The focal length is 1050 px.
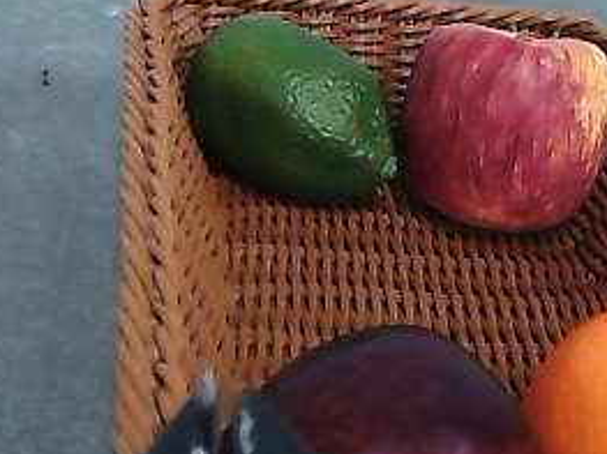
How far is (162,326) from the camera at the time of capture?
0.228m

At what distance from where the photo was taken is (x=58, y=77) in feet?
1.509

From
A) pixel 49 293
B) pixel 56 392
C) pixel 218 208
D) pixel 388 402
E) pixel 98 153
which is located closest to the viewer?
pixel 388 402

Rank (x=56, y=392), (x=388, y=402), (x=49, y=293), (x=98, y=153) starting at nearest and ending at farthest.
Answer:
1. (x=388, y=402)
2. (x=56, y=392)
3. (x=49, y=293)
4. (x=98, y=153)

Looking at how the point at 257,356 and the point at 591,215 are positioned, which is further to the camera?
the point at 591,215

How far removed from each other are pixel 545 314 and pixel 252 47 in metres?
0.133

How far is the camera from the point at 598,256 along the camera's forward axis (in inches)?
14.69

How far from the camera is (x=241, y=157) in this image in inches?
14.48

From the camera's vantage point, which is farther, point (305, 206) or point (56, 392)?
point (305, 206)

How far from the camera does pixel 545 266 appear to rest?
14.60 inches

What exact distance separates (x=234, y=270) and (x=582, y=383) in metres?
0.131

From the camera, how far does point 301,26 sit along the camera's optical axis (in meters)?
0.379

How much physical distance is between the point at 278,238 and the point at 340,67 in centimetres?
6.3

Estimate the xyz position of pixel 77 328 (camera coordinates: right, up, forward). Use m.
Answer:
(-0.070, -0.031, 0.323)

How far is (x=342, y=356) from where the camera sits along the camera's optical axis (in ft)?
0.733

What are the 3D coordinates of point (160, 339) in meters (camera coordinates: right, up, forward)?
(-0.031, -0.024, 0.224)

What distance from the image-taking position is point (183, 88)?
0.376 m

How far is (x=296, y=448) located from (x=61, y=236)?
262mm

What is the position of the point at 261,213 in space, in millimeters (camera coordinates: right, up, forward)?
(-15, 5, 370)

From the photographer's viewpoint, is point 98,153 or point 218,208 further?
point 98,153

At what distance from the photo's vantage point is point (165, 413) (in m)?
0.207

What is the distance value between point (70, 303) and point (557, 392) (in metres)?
0.158

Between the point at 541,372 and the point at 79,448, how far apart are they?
0.401 ft
